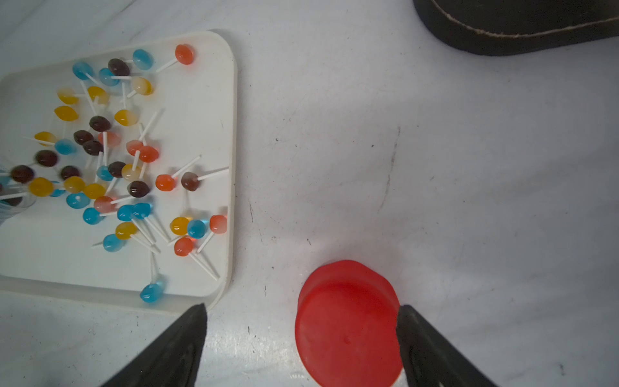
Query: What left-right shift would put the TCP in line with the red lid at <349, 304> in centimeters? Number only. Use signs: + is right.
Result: +2.7
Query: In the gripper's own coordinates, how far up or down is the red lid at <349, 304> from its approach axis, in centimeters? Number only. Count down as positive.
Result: +2.2
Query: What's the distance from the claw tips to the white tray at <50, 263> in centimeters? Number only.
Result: 28.2
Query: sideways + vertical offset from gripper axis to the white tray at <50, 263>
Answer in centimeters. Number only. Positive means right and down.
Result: [-25.4, +6.9]
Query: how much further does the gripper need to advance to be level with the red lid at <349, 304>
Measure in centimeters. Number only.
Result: 2.3
